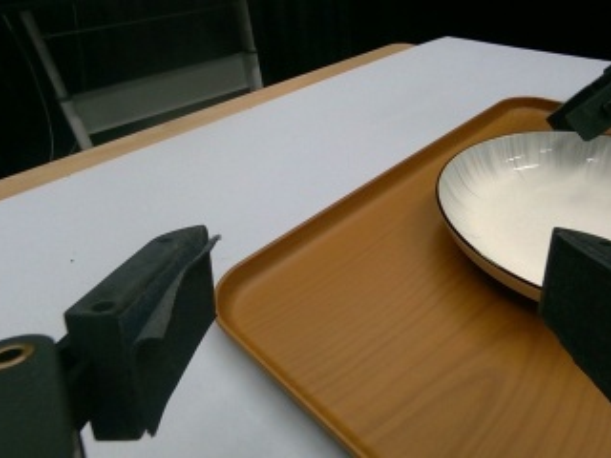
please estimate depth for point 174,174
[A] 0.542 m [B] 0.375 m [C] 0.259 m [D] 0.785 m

[B]

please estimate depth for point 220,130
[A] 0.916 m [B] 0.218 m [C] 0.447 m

[C]

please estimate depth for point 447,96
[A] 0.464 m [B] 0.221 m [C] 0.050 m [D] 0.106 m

[A]

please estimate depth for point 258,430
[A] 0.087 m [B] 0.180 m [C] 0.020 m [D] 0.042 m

[B]

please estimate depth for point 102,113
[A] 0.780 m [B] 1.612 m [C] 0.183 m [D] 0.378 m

[B]

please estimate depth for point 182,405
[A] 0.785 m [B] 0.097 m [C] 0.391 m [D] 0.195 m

[D]

